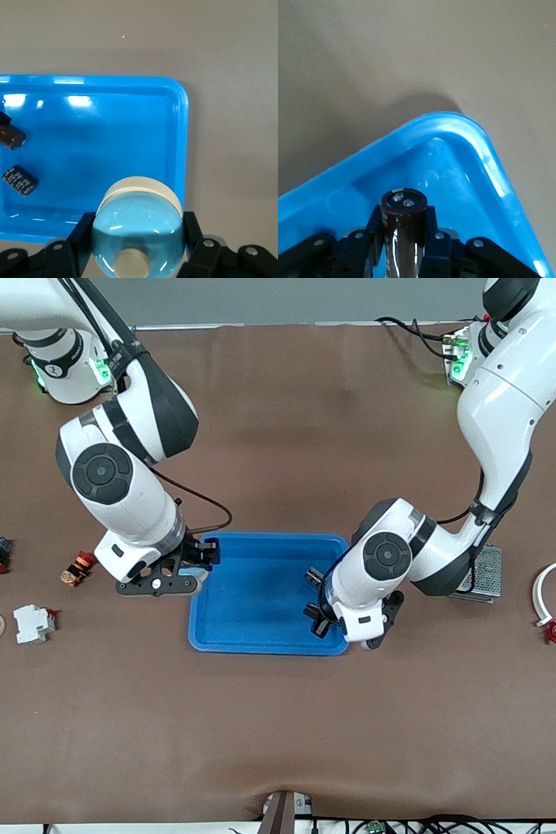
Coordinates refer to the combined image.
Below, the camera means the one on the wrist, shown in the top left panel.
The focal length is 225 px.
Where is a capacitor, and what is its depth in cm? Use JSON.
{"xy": [6, 135], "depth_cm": 32.3}
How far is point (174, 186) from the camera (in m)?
0.32
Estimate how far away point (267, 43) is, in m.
0.31
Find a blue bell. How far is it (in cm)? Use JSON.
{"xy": [140, 230], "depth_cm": 12.1}
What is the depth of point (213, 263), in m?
0.10
